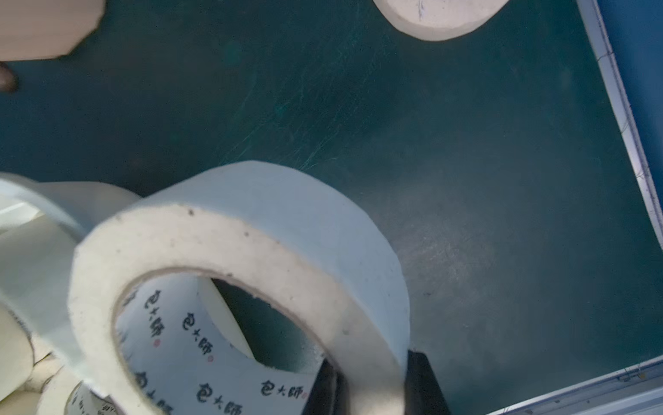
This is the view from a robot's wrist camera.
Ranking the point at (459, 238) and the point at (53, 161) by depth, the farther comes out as the point at (53, 161).
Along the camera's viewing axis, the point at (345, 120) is 23.4 cm out.
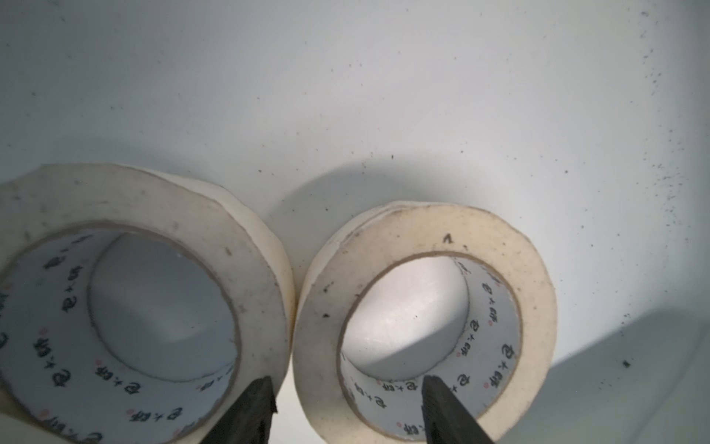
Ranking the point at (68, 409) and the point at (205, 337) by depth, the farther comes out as the point at (205, 337).
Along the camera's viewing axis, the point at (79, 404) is 9.5 cm out.
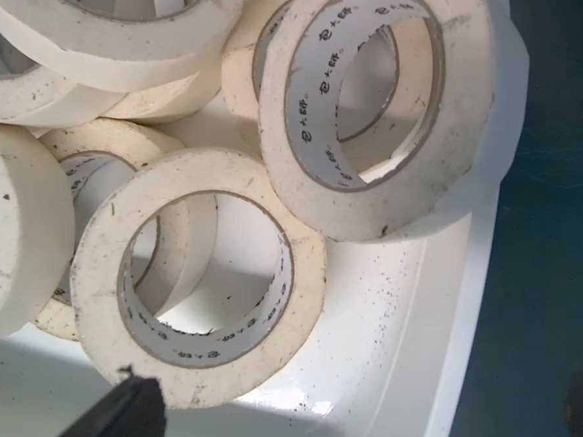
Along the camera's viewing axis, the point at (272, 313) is 24.4 cm out.
